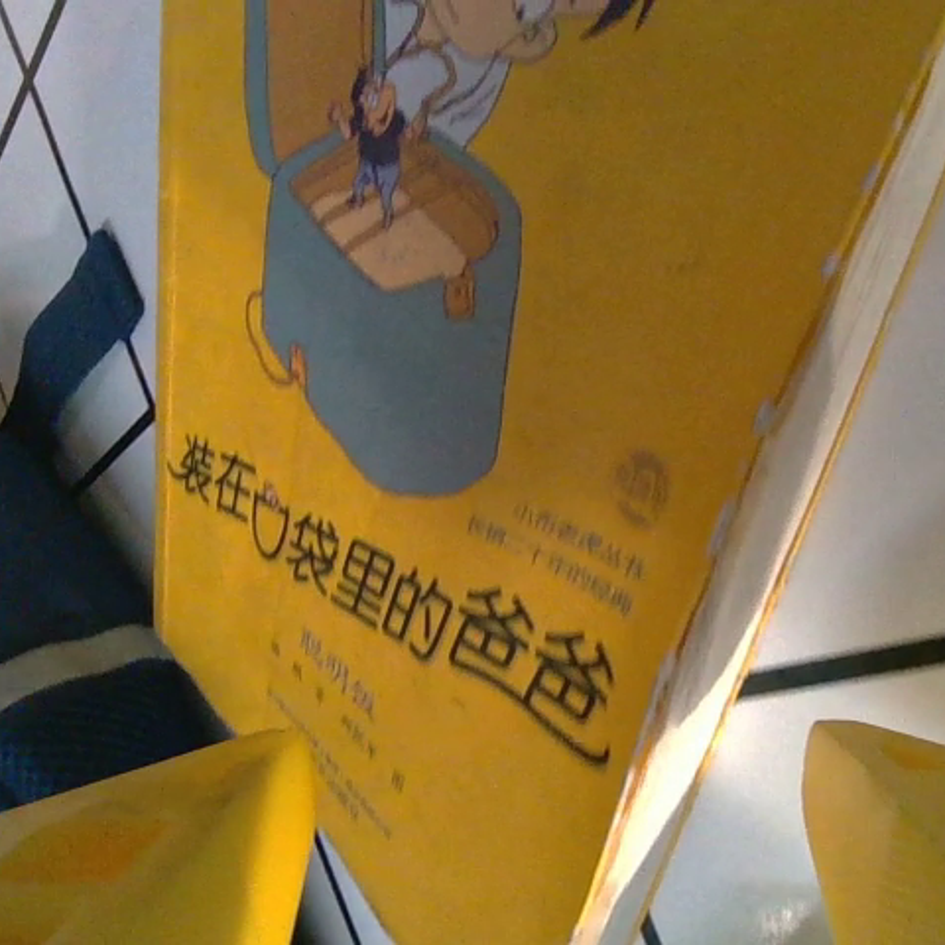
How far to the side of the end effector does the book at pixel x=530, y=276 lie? left: 3 mm
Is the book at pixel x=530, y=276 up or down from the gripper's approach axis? up
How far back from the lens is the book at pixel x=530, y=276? 101 mm
